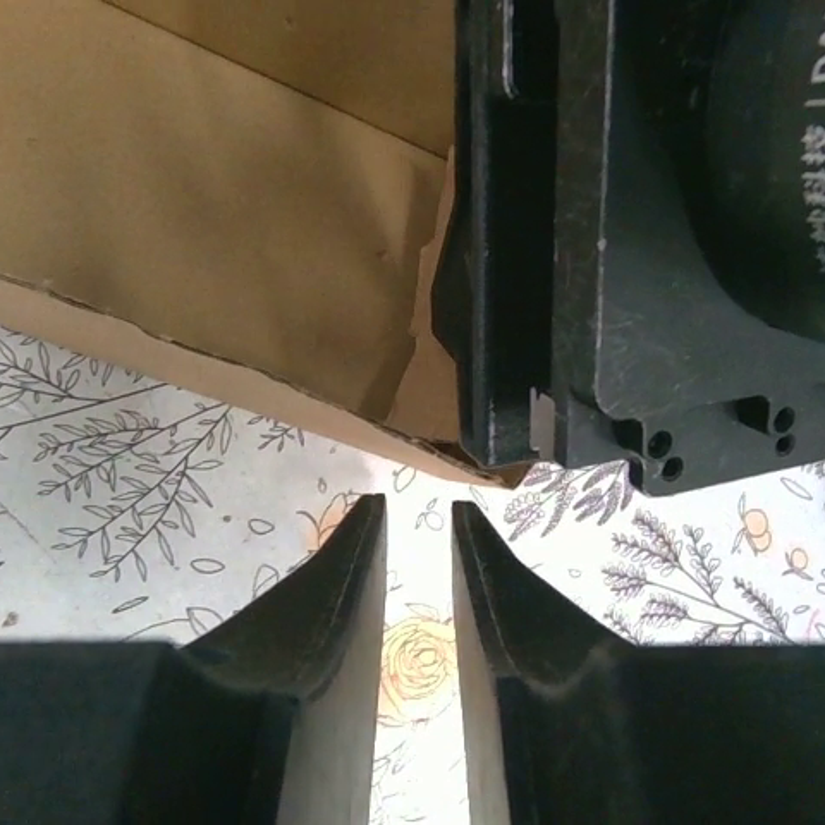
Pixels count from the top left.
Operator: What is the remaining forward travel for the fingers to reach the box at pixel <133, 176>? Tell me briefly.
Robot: 8.5 cm along the approach axis.
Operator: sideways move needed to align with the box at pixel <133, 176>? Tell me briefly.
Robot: Close to 7.4 cm left.
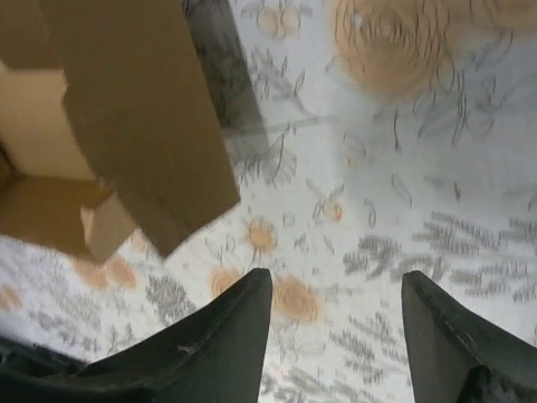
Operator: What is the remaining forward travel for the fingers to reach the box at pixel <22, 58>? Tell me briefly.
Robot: 6.2 cm along the approach axis.
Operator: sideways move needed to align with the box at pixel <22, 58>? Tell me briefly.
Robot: Close to 10.4 cm left.
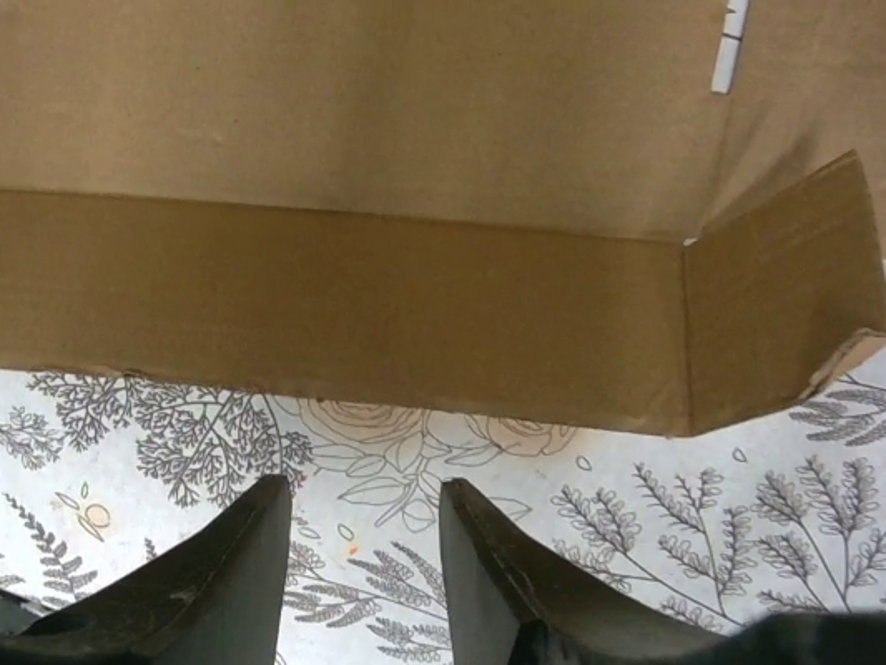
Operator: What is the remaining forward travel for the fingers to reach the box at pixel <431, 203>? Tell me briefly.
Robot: 6.1 cm along the approach axis.
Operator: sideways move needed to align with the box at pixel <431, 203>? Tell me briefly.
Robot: Close to 1.5 cm right.
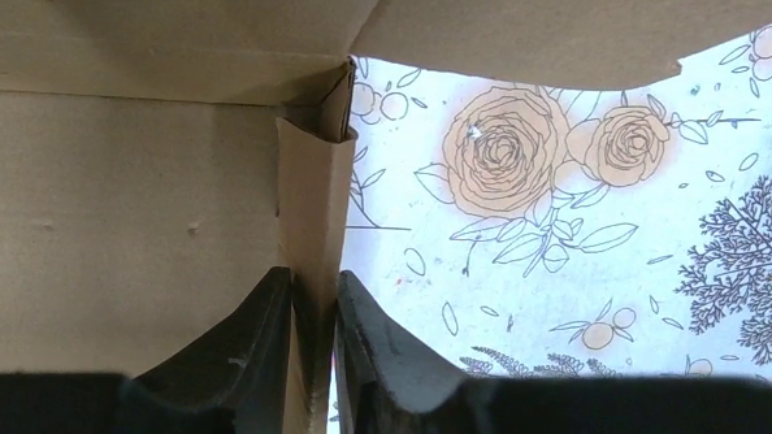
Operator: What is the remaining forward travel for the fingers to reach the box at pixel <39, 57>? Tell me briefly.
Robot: 3.7 cm along the approach axis.
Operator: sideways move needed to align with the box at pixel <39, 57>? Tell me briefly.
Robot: Close to 6.8 cm left.
